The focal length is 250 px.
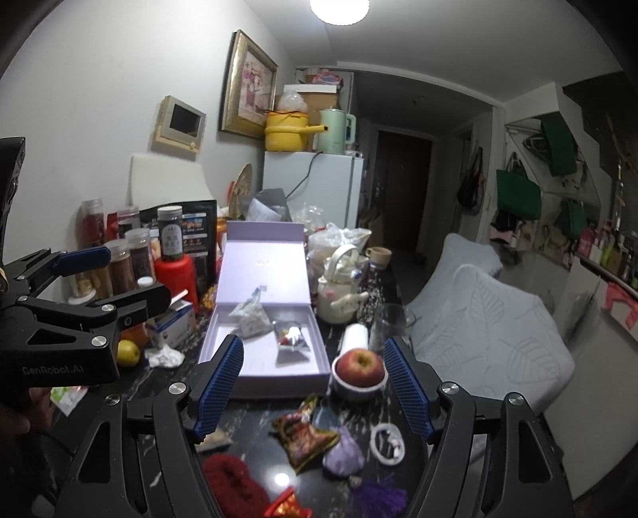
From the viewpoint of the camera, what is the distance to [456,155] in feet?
8.698

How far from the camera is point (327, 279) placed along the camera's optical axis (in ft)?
1.880

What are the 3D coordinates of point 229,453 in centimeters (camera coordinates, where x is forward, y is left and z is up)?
(26.5, 12.1, -26.0)

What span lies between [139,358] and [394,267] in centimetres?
318.9

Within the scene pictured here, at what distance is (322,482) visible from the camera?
23.9 centimetres

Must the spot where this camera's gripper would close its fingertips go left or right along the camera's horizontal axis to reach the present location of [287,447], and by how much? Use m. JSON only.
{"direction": "left", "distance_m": 0.038}

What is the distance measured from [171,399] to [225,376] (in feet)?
0.091

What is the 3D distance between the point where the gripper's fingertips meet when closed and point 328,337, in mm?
444

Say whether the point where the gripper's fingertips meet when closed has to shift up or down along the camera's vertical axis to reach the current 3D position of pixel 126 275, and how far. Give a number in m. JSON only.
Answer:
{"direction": "up", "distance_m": 0.030}

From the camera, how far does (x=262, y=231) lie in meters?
0.680

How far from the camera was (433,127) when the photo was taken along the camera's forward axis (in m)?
2.750

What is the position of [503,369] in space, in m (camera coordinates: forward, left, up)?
(0.335, -0.358, -0.184)

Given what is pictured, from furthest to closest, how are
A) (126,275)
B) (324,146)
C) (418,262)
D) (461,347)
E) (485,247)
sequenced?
(418,262) → (324,146) → (485,247) → (461,347) → (126,275)

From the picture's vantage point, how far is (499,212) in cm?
149.2

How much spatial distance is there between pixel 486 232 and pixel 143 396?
219.5 cm

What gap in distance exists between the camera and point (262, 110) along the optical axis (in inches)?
42.42

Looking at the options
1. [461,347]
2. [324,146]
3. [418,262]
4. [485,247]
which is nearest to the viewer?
[461,347]

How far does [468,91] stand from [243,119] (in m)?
1.724

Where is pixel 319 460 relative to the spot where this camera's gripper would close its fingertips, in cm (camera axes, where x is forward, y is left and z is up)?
(14.5, -0.6, -23.2)

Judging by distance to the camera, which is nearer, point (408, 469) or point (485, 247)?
point (408, 469)

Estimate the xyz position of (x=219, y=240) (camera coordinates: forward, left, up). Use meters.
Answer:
(0.791, 0.322, 0.107)

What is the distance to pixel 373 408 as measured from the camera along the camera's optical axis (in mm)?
371

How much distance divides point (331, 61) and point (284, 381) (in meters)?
2.068

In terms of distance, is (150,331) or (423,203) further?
(423,203)

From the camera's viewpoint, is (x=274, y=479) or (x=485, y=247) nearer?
(x=274, y=479)

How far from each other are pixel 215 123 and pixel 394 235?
354.7cm

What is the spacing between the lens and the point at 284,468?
257mm
